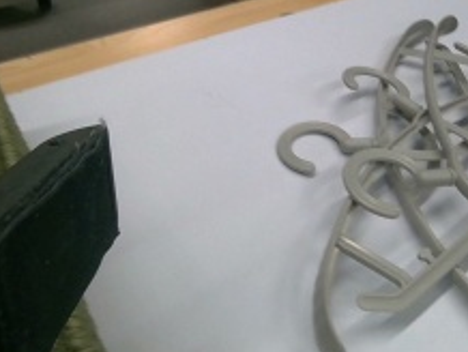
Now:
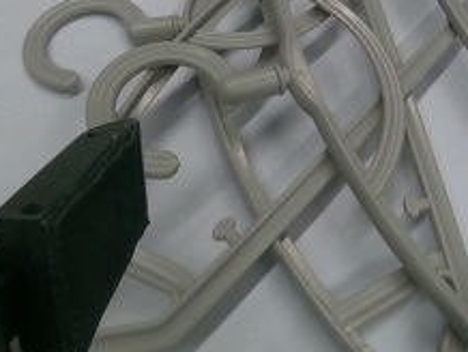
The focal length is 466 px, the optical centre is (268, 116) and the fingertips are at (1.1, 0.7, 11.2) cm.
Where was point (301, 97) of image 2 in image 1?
[464, 187]
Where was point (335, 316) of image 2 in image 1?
out of view
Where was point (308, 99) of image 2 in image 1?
out of view
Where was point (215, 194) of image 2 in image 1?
[404, 243]
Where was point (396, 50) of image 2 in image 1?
out of view
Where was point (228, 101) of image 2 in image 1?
[420, 186]
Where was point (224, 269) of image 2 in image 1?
[427, 275]
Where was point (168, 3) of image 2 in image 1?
[360, 132]
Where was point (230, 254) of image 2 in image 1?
[431, 267]
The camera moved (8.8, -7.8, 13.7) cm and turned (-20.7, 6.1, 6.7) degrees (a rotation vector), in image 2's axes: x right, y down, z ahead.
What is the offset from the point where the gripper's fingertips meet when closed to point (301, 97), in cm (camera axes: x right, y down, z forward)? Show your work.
In image 1: (464, 187)
Lens distortion: small
With the camera's turn undone = (464, 187) rotated by (20.7, -6.1, -6.7) degrees = (408, -3)
Disparity in x = 408 − 301 = 107 px
Pixels from centre = 408 − 268 = 140 px
Depth = (focal length × move right − pixels from centre × move ahead) ÷ disparity = (466 × 8.8 − 140 × 13.7) ÷ 107 = (4100.8 − 1918) ÷ 107 = 2182.8 ÷ 107 = 20.4 cm
Right of the camera = (x − centre x) × depth ÷ focal length = (301 − 268) × 20.4 ÷ 466 = 1.4 cm
Down from the camera = (y − centre y) × depth ÷ focal length = (97 − 116) × 20.4 ÷ 466 = -0.8 cm
From the fingertips = (right, down, depth) − fingertips = (1.4, -0.8, 20.4) − (1.1, 0.7, 11.2) = (0.3, -1.5, 9.2) cm
Between the fingers? no
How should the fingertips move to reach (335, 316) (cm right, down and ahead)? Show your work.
In image 1: out of view, so can't triangulate
Depth ≈ 17.4 cm
Right of the camera = (x − centre x) × depth ÷ focal length = (335 − 268) × 17.4 ÷ 466 = 2.5 cm
Down from the camera = (y − centre y) × depth ÷ focal length = (316 − 116) × 17.4 ÷ 466 = 7.5 cm
From the fingertips = (right, down, depth) − fingertips = (2.5, 7.5, 17.4) − (1.1, 0.7, 11.2) = (1.4, 6.8, 6.2) cm
Between the fingers? no
